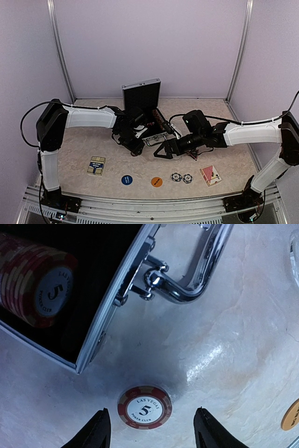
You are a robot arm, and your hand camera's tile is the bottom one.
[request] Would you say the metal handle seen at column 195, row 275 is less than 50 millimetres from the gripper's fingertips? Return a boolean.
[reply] False
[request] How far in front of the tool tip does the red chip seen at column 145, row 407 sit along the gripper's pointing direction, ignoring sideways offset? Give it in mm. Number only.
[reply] 15
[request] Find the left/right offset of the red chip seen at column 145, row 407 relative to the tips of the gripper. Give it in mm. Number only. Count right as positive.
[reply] -5
